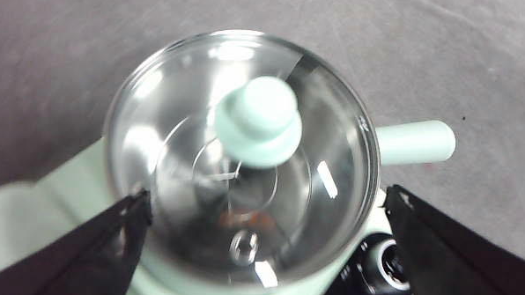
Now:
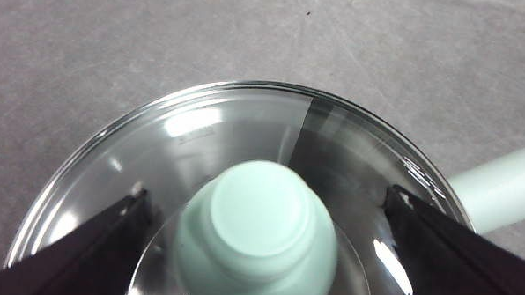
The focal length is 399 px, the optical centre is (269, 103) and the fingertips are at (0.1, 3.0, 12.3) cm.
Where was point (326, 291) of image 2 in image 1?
[290, 154]
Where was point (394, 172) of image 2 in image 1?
[342, 114]
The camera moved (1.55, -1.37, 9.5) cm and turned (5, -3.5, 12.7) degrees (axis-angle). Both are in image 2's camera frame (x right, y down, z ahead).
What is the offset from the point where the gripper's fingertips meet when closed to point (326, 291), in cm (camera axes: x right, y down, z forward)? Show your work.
In image 1: (290, 154)
Lens distortion: small
Without the rotation = (290, 154) rotated by (-5, 3.5, -12.7) degrees = (330, 181)
Disparity in y = 181 - 291 = -110 px
Pixels from centre = 181 - 103 = 78 px
Depth = (focal length · move down - pixels from centre · move ahead) / disparity = (399 · (-1.37) - 78 · 9.5) / (-110) = (-546.63 - 741) / (-110) = -1287.63 / (-110) = 11.7 cm
Right of the camera = (x - centre x) · depth / focal length = (326 - 269) · 11.7 / 399 = 1.7 cm
Down from the camera = (y - centre y) · depth / focal length = (291 - 103) · 11.7 / 399 = 5.5 cm
Offset = (right, down, depth) - fingertips = (1.7, 5.5, 11.7) - (0.1, 3.0, 12.3) = (1.6, 2.5, -0.6) cm
Between the fingers? no
